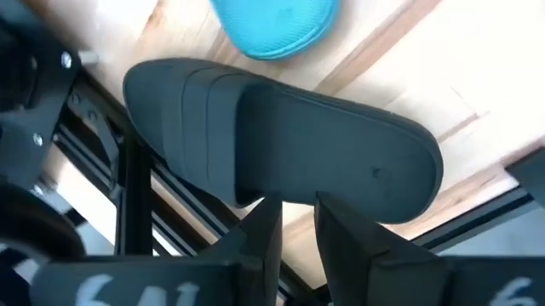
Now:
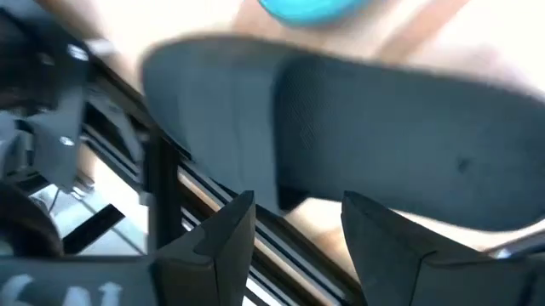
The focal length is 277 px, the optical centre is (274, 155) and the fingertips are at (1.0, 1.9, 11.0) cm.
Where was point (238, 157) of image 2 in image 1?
[208, 158]
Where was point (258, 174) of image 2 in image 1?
[221, 174]
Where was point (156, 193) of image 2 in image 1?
[130, 188]
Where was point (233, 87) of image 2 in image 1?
[208, 101]
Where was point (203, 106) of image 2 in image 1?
[182, 115]
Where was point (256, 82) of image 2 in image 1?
[225, 100]
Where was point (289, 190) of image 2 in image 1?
[243, 189]
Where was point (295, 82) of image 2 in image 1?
[254, 104]
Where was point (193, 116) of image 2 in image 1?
[173, 123]
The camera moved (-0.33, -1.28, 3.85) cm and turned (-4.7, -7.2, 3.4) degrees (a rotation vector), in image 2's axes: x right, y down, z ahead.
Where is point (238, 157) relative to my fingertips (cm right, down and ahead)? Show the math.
In image 1: (208, 158)
Lens distortion: small
Without the rotation = (208, 158) rotated by (4.7, 7.2, -3.4) degrees = (243, 138)
Parallax in y = 138 - 157 = -19 px
Pixels from centre = 138 - 155 = -17 px
Depth = (focal length * move down - pixels from centre * move ahead) / parallax = (277 * (-1.28) - (-17) * 3.85) / (-19) = (-354.56 - (-65.45)) / (-19) = -289.11 / (-19) = 15.2 cm
Right of the camera = (x - centre x) * depth / focal length = (238 - 274) * 15.2 / 277 = -2.0 cm
Down from the camera = (y - centre y) * depth / focal length = (157 - 155) * 15.2 / 277 = 0.1 cm
From the fingertips = (right, down, depth) - fingertips = (-2.0, 0.1, 15.2) - (1.0, 1.9, 11.0) = (-3.0, -1.8, 4.2) cm
Between the fingers? no
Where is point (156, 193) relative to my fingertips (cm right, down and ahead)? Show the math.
In image 1: (130, 188)
Lens distortion: small
Without the rotation = (130, 188) rotated by (4.7, 7.2, -3.4) degrees = (174, 171)
Parallax in y = 171 - 193 = -22 px
Pixels from centre = 171 - 155 = 16 px
Depth = (focal length * move down - pixels from centre * move ahead) / parallax = (277 * (-1.28) - 16 * 3.85) / (-22) = (-354.56 - 61.6) / (-22) = -416.16 / (-22) = 18.9 cm
Right of the camera = (x - centre x) * depth / focal length = (156 - 274) * 18.9 / 277 = -8.1 cm
Down from the camera = (y - centre y) * depth / focal length = (193 - 155) * 18.9 / 277 = 2.6 cm
From the fingertips = (right, down, depth) - fingertips = (-8.1, 2.6, 18.9) - (1.0, 1.9, 11.0) = (-9.1, 0.7, 7.9) cm
Between the fingers? no
